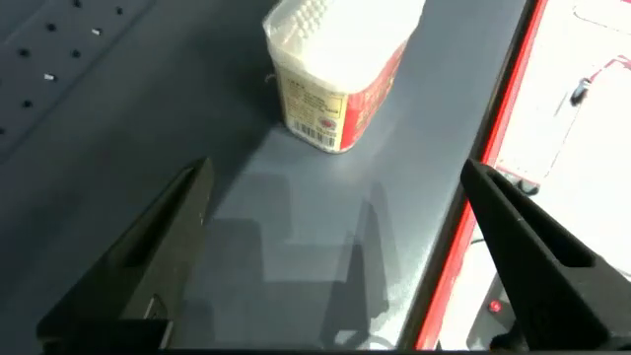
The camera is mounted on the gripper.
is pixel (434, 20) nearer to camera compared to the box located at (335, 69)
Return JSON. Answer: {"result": false}
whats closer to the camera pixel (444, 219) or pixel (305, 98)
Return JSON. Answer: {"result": "pixel (305, 98)"}
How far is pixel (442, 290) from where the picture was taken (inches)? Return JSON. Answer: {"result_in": 7}
